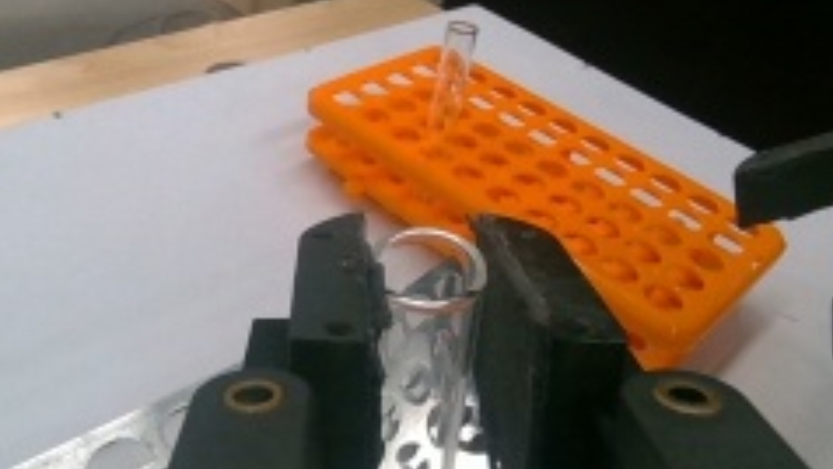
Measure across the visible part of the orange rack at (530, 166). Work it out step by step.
Physical span ~ 23.9 cm
Edge pixels: (342, 82), (729, 307)
Span in the image = sqrt((729 - 342)**2 + (307 - 82)**2) = 448 px
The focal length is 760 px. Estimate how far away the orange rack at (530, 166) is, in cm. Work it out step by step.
Depth = focal length * physical span / span in the image = 760 * 23.9 / 448 = 40.5 cm
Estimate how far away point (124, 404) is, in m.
0.315
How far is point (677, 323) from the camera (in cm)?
32.3
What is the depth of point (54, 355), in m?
0.329
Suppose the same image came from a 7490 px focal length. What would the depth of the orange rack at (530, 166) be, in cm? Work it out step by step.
Depth = focal length * physical span / span in the image = 7490 * 23.9 / 448 = 399.6 cm
